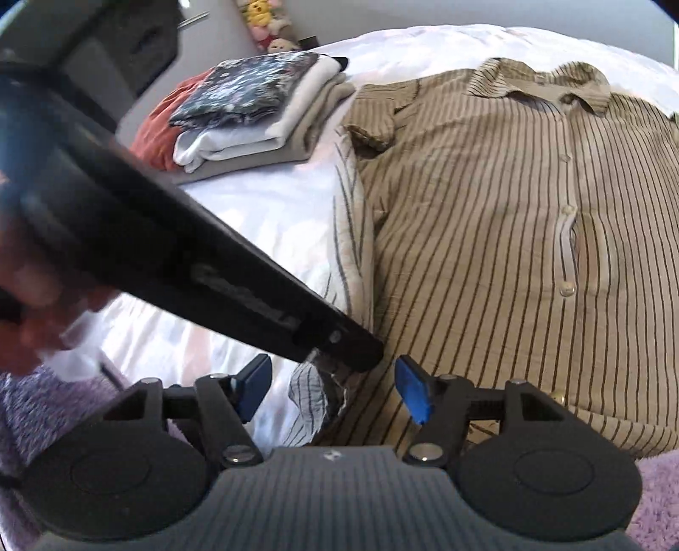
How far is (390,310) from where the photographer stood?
0.858 feet

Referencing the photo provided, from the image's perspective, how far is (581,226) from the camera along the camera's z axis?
23.6cm

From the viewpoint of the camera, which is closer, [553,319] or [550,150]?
[553,319]

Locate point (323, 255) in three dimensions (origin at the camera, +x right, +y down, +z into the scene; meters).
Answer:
(-0.013, -0.038, 0.331)

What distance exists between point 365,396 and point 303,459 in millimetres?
183

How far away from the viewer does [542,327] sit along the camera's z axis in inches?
8.19

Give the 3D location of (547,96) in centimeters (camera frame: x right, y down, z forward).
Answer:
(35.0, -32.3, 36.5)

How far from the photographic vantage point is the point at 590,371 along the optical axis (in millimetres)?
176

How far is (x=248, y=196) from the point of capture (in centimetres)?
45.0

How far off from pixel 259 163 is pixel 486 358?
0.423 meters

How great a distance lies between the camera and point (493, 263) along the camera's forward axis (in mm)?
252

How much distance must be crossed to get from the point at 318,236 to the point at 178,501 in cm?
32.5

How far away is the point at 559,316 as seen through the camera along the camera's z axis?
206 mm

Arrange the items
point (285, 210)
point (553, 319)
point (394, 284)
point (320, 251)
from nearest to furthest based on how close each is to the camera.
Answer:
point (553, 319) → point (394, 284) → point (320, 251) → point (285, 210)

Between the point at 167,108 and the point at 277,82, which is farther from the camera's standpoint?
the point at 167,108

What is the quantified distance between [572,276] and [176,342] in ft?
1.335

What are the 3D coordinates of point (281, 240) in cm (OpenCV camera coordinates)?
(-6.4, -6.2, 37.1)

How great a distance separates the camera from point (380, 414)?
8.61 inches

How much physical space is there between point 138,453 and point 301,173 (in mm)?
440

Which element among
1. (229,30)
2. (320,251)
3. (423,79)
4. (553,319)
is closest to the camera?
(553,319)

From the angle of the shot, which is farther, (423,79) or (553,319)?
(423,79)

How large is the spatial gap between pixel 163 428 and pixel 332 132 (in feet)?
1.629

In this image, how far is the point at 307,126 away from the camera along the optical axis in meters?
0.436
